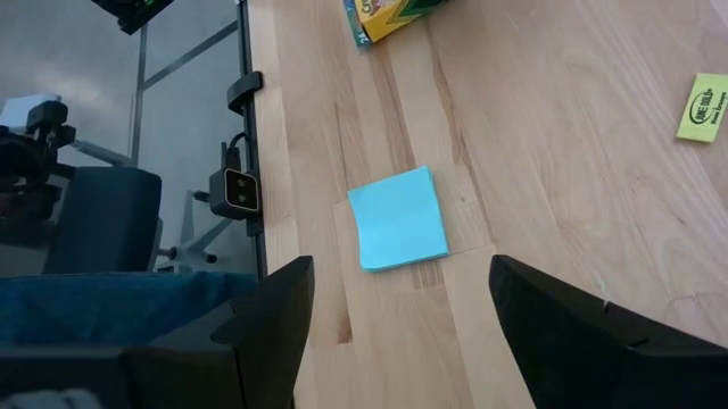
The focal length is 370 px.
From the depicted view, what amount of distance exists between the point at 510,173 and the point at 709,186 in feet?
0.401

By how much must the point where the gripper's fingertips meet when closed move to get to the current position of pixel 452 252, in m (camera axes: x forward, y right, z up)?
(0.195, 0.061, -0.020)

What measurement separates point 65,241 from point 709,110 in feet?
4.901

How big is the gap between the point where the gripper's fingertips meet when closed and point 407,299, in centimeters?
21.4

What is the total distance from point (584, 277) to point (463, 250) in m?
0.087

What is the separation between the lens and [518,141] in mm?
299

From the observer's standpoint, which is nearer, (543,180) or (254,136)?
(543,180)

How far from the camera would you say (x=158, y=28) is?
230.0 cm

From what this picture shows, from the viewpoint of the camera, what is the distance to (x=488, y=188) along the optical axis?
302 mm

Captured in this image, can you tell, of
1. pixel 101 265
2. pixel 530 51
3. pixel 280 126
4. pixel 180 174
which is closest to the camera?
pixel 530 51

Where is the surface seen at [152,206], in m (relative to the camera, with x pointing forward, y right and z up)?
(1.106, -0.643, 0.002)

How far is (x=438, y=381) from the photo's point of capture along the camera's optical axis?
0.940ft

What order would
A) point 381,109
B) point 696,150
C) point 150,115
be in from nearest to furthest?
1. point 696,150
2. point 381,109
3. point 150,115

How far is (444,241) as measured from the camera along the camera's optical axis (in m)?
0.299

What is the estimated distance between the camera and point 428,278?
1.013ft

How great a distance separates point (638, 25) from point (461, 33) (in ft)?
0.454

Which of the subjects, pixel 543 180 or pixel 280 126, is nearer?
pixel 543 180

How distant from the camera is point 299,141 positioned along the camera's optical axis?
412 mm

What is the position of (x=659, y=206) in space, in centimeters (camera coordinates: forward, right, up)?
(24.5, 19.7, 0.0)

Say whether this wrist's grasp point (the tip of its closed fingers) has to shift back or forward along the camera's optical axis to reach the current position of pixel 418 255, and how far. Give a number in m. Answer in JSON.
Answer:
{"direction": "forward", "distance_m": 0.196}

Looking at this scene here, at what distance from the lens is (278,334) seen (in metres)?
0.076

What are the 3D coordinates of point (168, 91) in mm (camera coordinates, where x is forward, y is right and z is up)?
(2070, -1114, 654)

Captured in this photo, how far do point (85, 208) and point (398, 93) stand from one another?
1.204 metres

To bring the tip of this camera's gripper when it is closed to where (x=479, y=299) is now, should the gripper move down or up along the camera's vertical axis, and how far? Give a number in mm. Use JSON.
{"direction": "down", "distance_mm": 54}

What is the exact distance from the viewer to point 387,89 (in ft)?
1.218

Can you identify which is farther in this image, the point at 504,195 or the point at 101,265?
the point at 101,265

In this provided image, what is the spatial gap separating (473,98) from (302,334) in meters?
0.289
